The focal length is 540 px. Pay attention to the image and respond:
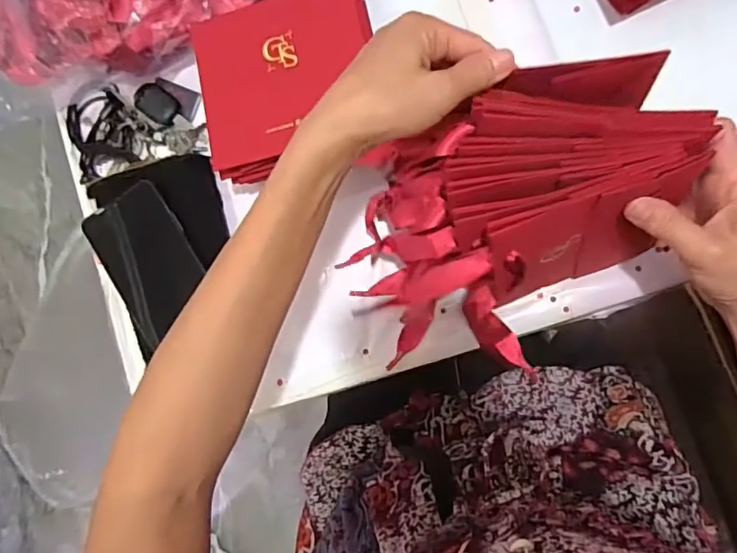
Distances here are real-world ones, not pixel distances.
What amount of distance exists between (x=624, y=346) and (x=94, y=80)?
82.7cm

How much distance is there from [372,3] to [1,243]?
131.8 centimetres

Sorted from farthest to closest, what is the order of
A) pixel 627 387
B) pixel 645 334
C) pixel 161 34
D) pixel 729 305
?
1. pixel 645 334
2. pixel 627 387
3. pixel 161 34
4. pixel 729 305

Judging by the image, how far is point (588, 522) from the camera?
0.316 meters

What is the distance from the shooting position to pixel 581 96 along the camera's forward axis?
33.0 cm

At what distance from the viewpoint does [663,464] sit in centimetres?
48.6

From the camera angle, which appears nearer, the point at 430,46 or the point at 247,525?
the point at 430,46

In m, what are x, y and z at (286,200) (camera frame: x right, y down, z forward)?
(-0.044, -0.041, 0.290)

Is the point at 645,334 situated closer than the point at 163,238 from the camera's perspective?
No

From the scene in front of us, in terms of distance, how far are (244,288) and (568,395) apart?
1.228 feet

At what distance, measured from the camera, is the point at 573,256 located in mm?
406

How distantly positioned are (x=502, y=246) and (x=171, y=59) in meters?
0.372

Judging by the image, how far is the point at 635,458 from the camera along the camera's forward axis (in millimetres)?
482

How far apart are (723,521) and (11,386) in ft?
3.215

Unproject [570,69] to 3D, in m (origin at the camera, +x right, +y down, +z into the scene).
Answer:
(0.122, -0.125, 0.323)

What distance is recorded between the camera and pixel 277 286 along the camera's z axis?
30.7cm

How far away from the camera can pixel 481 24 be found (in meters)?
0.471

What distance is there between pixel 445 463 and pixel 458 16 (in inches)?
15.18

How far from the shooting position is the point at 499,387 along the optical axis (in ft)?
1.812

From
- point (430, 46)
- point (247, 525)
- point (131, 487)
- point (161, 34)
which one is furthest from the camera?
point (247, 525)

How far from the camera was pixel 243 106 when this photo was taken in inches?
17.16

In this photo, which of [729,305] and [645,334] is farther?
[645,334]

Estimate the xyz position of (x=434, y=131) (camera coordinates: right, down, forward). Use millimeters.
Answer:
(47, -102, 379)
